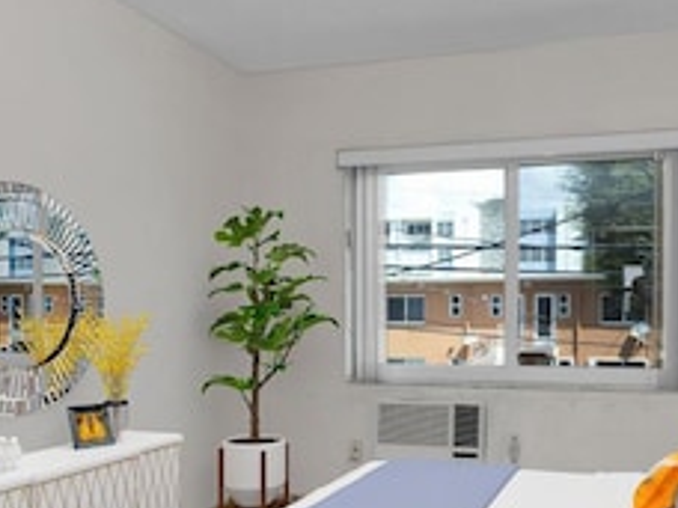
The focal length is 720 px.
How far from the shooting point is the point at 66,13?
3.61 metres

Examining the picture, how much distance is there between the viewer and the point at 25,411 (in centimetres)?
320

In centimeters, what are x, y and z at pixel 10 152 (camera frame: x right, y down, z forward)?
(-133, -39, 326)

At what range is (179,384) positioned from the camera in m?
4.21

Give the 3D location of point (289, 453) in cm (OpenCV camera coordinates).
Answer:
(-28, 129, 456)

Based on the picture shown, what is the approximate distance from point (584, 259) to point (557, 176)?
52 cm

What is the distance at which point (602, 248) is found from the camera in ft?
13.5

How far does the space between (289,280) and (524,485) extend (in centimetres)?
205

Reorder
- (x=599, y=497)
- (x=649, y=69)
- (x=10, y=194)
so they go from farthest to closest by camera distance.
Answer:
(x=649, y=69) > (x=10, y=194) > (x=599, y=497)

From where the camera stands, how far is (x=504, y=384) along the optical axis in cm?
417

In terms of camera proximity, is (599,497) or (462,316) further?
(462,316)

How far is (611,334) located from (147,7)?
10.0 ft

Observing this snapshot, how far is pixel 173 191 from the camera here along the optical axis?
426 cm

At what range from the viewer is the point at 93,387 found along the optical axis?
11.8 feet

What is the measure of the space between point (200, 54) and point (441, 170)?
1579mm

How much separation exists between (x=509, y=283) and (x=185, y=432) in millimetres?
2103

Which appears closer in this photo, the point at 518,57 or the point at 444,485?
the point at 444,485

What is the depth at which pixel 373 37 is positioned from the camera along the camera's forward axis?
4.20 meters

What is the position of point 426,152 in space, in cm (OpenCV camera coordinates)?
(56, -58, 436)

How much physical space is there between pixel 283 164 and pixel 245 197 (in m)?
0.33

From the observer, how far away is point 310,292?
4.61 m

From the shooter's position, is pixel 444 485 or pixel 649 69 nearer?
pixel 444 485

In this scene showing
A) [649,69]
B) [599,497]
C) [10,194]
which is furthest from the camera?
[649,69]
